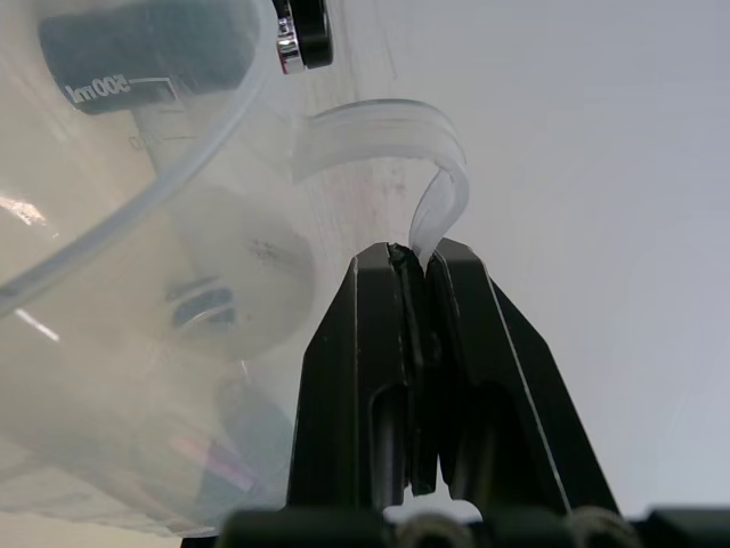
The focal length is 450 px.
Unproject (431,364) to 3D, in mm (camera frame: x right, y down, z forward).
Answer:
(9, 13, 62)

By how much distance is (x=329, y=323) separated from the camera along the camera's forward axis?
0.221 feet

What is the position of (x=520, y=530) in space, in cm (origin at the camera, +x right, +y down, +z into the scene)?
(1.8, 3.0, 5.1)

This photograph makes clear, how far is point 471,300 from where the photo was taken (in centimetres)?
6.7

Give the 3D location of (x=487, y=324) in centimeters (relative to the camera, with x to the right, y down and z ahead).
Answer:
(1.8, 0.8, 6.4)

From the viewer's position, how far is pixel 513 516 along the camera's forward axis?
0.171ft

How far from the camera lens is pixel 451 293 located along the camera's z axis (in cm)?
6.8

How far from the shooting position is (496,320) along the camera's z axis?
0.216 ft

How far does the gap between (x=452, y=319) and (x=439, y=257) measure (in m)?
0.014

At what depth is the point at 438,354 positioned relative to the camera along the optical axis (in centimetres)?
6.3

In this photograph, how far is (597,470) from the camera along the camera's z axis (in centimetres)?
6.2

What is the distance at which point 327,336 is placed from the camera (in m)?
0.066

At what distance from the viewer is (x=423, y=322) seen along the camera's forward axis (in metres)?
0.067
